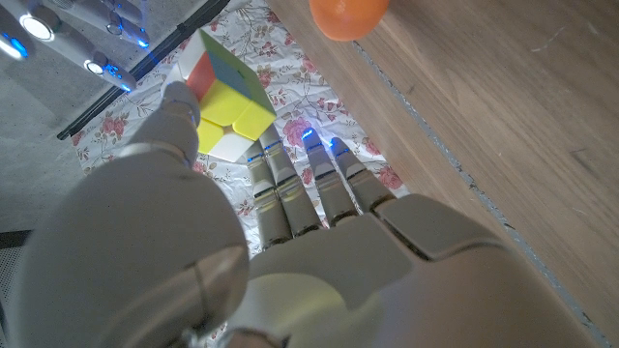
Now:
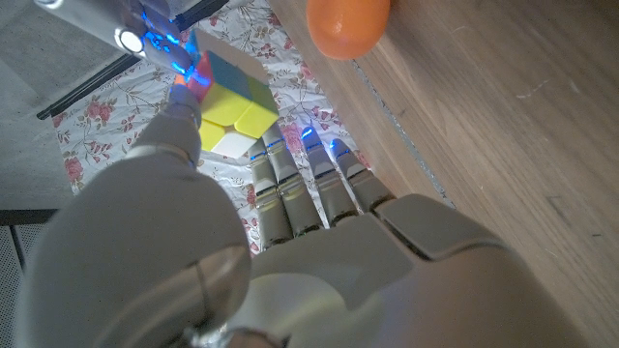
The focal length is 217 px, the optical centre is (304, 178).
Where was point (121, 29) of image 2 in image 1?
moved
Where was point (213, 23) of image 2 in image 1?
[213, 28]
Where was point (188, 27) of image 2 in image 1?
[191, 34]
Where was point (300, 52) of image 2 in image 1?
[301, 46]
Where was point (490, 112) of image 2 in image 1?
[504, 72]
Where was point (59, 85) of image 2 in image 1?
[75, 105]
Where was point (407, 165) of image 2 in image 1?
[419, 144]
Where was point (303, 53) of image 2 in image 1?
[304, 47]
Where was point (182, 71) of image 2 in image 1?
moved
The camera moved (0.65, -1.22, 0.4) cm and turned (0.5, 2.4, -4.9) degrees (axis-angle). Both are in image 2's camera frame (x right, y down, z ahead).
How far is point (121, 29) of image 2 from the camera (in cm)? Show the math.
In image 1: it moved, so can't triangulate
Depth ≈ 10.2 cm
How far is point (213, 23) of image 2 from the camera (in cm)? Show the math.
In image 1: (213, 28)
Lens distortion: small, but non-square pixels can throw off triangulation
Depth ≈ 70.1 cm
